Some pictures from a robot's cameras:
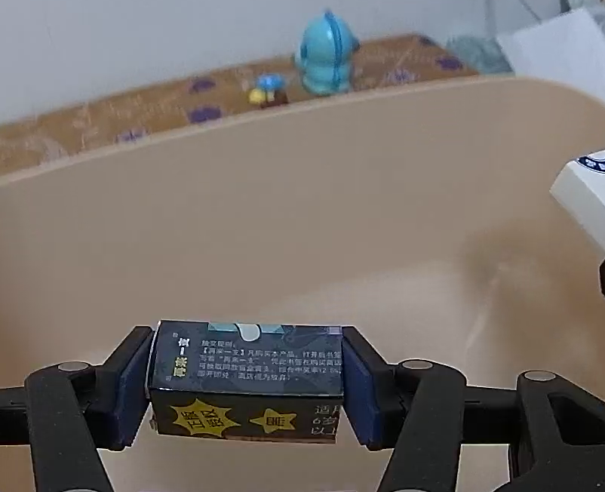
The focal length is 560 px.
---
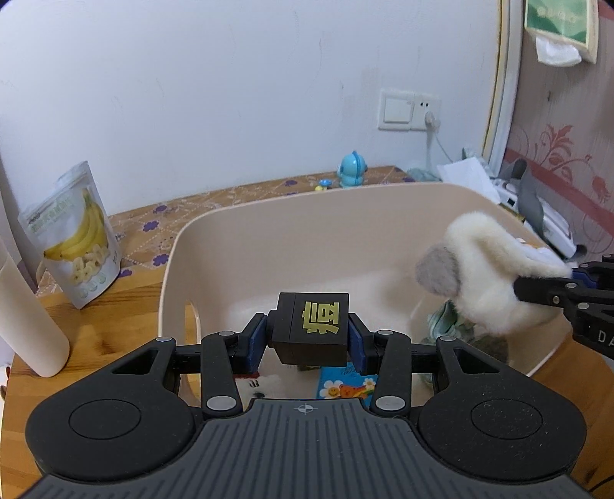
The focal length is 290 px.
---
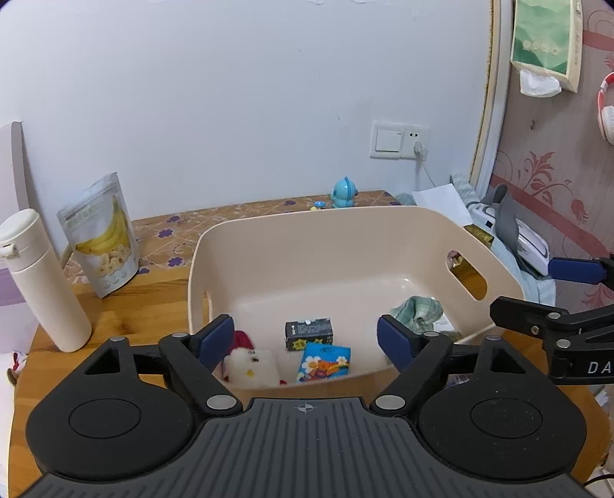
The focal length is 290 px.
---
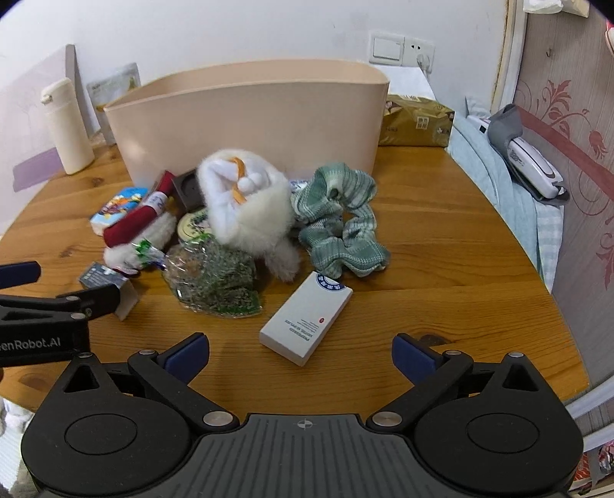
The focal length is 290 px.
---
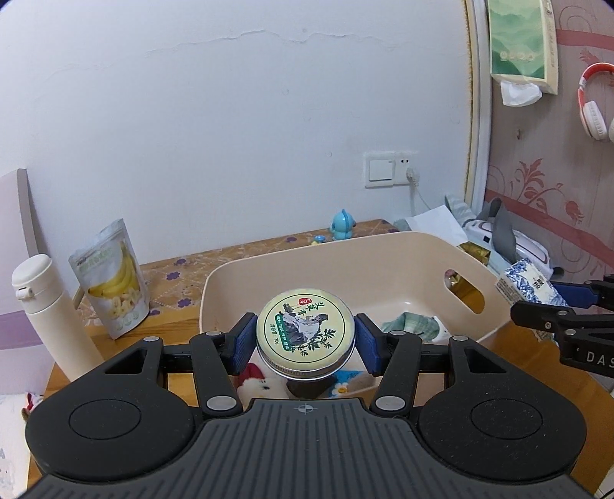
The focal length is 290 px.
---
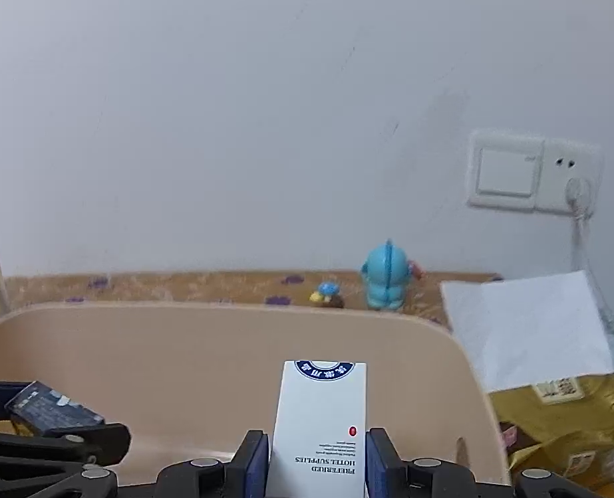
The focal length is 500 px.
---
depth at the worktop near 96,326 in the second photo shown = 26 cm.
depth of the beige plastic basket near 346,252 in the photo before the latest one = 36 cm.
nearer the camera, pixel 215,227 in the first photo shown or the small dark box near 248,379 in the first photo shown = The small dark box near 248,379 in the first photo shown.
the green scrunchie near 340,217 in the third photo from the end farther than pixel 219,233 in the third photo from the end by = 3 cm.
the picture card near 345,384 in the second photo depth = 20 cm.
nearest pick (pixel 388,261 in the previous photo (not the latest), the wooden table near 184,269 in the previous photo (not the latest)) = Pixel 388,261 in the previous photo (not the latest).
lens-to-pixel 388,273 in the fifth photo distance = 39 cm.
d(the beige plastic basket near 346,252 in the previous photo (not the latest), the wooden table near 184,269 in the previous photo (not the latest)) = 35 cm.
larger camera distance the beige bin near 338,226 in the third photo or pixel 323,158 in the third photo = Pixel 323,158 in the third photo.
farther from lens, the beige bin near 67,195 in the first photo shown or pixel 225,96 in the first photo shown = Pixel 225,96 in the first photo shown.
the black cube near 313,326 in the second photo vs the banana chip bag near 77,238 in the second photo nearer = The black cube.
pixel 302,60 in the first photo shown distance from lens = 47 cm.
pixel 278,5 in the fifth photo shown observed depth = 43 cm.
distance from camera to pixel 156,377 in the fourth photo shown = 7 cm.
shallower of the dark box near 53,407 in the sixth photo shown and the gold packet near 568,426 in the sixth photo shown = The dark box.
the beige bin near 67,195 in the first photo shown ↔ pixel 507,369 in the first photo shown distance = 22 cm.
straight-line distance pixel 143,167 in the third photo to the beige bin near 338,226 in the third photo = 42 cm.
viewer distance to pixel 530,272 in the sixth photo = 60 cm.
